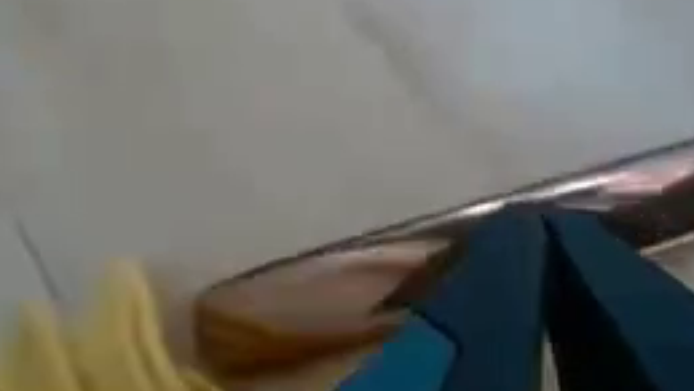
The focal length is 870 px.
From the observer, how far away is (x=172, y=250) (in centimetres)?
15.0

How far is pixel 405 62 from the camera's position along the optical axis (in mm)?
130

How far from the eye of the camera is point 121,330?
0.146 m

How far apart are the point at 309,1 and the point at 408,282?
48 mm

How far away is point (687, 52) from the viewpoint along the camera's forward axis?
4.29 inches

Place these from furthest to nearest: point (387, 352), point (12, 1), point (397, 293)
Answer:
1. point (12, 1)
2. point (397, 293)
3. point (387, 352)

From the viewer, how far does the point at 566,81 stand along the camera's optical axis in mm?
117

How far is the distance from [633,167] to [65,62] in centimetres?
10.5

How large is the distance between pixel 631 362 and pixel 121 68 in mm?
114

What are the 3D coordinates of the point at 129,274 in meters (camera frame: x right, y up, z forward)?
(-0.035, -0.012, 0.151)

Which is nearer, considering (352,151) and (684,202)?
(684,202)

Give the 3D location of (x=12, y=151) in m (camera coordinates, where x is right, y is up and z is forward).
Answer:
(-0.061, 0.009, 0.170)

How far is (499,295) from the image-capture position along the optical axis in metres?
0.079

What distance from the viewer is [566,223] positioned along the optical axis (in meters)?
0.099

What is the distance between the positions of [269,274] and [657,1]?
70 millimetres

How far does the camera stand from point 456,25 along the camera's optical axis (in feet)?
0.413

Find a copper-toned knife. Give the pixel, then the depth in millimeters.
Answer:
[687,194], 108 millimeters

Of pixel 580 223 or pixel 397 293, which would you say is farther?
pixel 397 293
